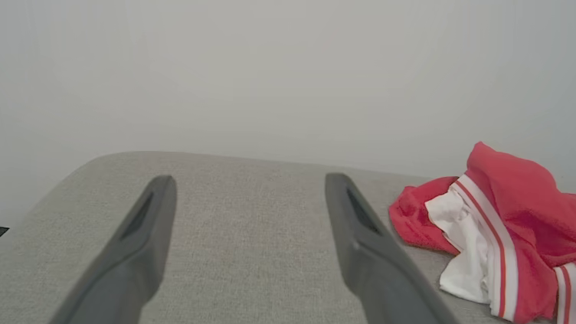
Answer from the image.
At what distance from the camera does the spot at (417, 250) appear, in centimetres? Answer: 38.1
At what distance from the camera does the spot at (475, 84) appear, in centimetres? Answer: 65.2
At what distance from the camera does the spot at (109, 110) appear, in centimetres? Answer: 65.8
At what distance from the camera does the spot at (312, 305) appear, in centimetres? Answer: 31.2
At what distance from the camera does the spot at (217, 133) appear, in centimetres? Answer: 67.3
